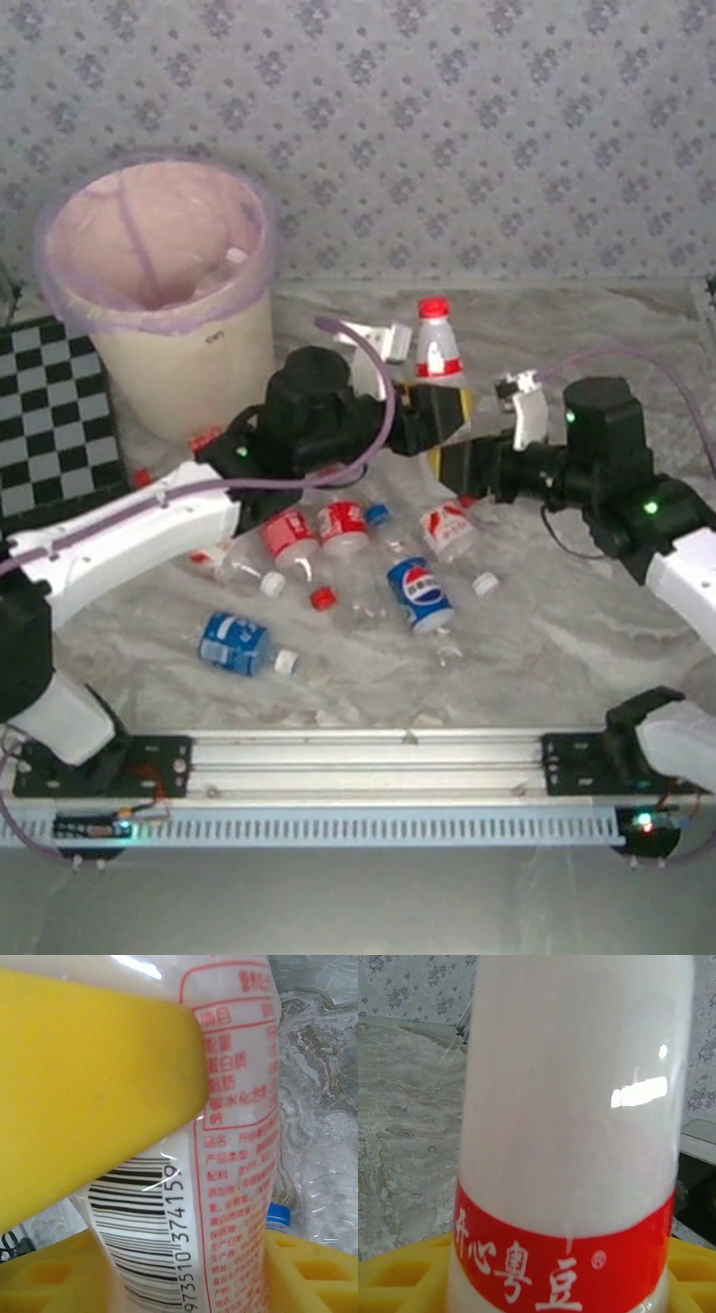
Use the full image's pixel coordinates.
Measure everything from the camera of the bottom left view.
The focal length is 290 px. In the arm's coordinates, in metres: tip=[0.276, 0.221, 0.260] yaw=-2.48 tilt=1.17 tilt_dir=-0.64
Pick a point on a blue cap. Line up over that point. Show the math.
Blue cap: pixel (280, 1214)
Where the gripper would land: (333, 1311)
Gap right in the picture ≈ -0.018 m
Gap up in the picture ≈ 0.080 m
Picture right, in the arm's axes = (cos(yaw), sin(yaw)) = (cos(-2.48), sin(-2.48)) = (-0.789, -0.614)
Picture up, in the arm's axes = (-sin(yaw), cos(yaw)) = (0.614, -0.789)
Move = gap right × picture right + gap up × picture up = -0.018 × (-0.789, -0.614) + 0.080 × (0.614, -0.789) = (0.063, -0.052) m
Target = tip + move = (0.276, 0.221) + (0.063, -0.052) = (0.339, 0.169) m
Length of the move = √(0.063² + (-0.052)²) = 0.082 m
Lined up before moving (within 0.02 m)? 0.082 ≥ 0.02, so no
